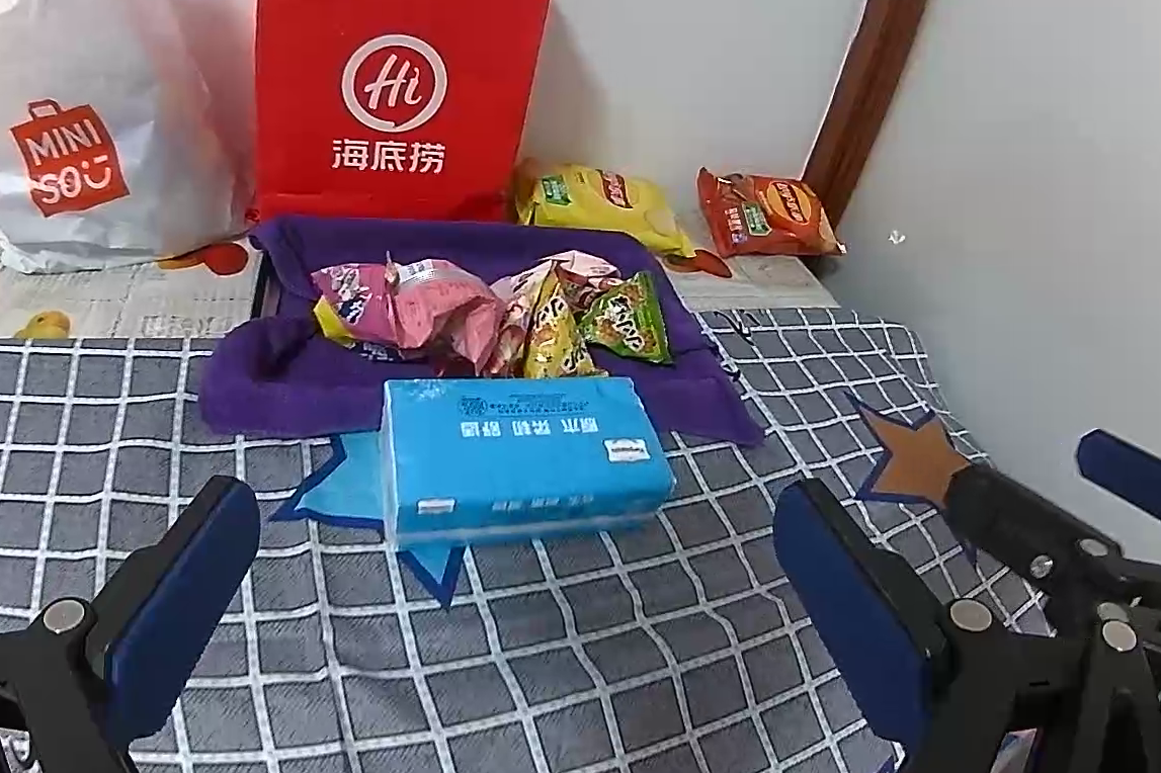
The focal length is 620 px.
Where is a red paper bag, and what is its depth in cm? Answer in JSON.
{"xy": [394, 78], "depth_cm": 46.8}
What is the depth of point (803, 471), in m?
0.41
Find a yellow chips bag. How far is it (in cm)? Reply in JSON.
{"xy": [603, 203], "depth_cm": 61.5}
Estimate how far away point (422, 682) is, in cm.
26.2
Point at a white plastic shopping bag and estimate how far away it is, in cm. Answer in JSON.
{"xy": [64, 110], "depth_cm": 35.4}
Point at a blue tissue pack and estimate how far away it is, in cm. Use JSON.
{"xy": [529, 463], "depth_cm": 32.1}
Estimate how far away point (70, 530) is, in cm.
27.2
